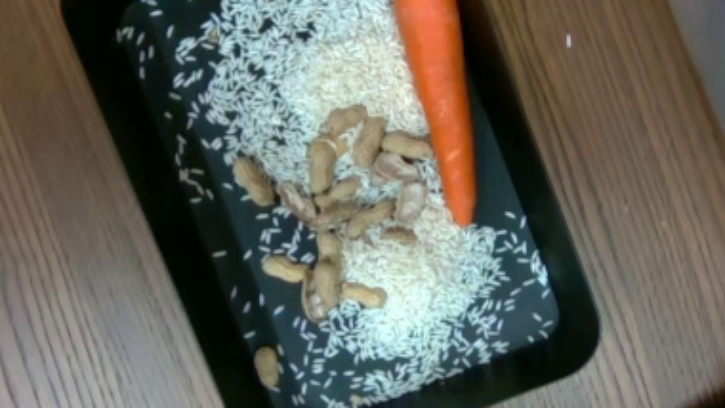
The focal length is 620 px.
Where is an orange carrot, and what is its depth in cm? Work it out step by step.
Position in the image: (426, 4)
Opposite edges: (417, 94), (466, 85)
Size in the image = √((466 − 417)² + (94 − 85)²) = 50 px
Physical size ≈ 2.4 cm
Depth = focal length × physical size / size in the image = 620 × 2.4 / 50 = 29.8 cm
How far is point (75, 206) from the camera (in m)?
0.334
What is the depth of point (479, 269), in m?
0.333
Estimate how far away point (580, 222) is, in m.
0.334
